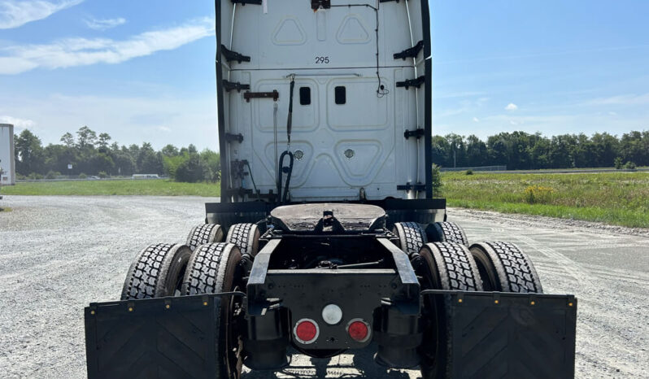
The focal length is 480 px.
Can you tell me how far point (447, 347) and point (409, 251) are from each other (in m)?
1.48

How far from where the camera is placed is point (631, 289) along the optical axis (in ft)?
21.9

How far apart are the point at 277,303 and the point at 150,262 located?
3.41ft

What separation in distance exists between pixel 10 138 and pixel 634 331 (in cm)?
3132

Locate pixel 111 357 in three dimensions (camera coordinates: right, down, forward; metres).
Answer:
(-1.26, 0.99, 2.82)

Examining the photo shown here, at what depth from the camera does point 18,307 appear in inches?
245

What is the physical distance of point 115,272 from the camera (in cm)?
846

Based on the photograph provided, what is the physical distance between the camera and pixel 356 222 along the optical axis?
406 centimetres

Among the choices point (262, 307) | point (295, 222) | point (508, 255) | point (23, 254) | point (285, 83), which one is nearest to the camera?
point (262, 307)

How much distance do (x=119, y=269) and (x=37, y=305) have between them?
2415mm

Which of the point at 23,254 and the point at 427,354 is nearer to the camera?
the point at 427,354

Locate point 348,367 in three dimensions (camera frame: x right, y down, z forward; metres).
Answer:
(0.21, 1.54, 4.14)

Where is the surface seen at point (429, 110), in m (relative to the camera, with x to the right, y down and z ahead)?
(1.23, -0.93, 5.59)

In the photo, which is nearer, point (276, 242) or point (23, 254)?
point (276, 242)

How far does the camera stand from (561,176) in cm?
5988

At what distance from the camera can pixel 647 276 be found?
7.54m

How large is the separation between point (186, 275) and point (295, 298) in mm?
834

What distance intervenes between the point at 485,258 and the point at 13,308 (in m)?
5.95

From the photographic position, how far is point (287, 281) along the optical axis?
2.91 meters

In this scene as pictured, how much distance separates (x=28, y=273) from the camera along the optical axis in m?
8.55

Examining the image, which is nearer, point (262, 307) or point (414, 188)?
point (262, 307)

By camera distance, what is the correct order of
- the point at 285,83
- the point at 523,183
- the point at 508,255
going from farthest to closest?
the point at 523,183 > the point at 285,83 > the point at 508,255

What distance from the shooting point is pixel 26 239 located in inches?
539
